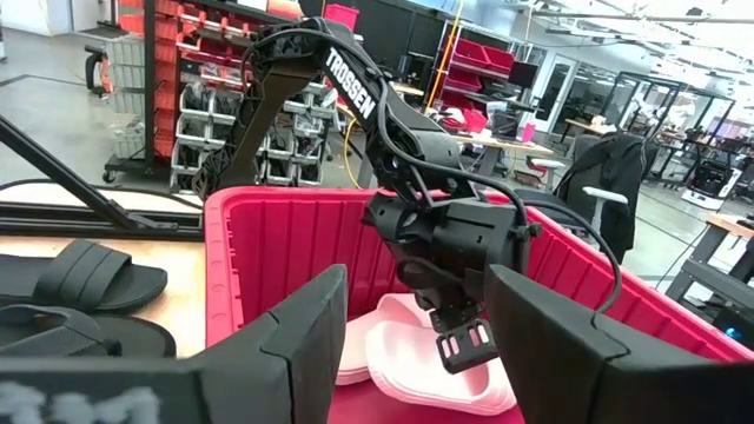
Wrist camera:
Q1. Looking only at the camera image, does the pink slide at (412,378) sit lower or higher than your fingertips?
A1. Lower

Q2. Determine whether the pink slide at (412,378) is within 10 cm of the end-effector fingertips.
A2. No

